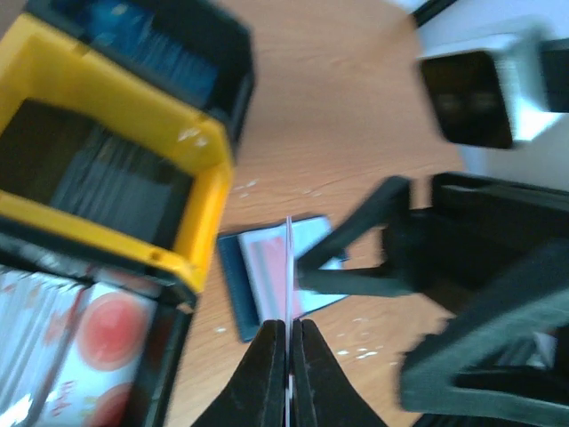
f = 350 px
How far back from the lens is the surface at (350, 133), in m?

0.516 meters.

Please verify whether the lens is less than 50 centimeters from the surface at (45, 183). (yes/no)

Yes.

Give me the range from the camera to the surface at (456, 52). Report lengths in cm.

12.8 centimeters.

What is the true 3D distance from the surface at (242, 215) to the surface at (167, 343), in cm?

15.3 centimeters.

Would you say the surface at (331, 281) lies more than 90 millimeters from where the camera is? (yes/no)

Yes.

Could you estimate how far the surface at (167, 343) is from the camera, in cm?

24.4 centimeters.

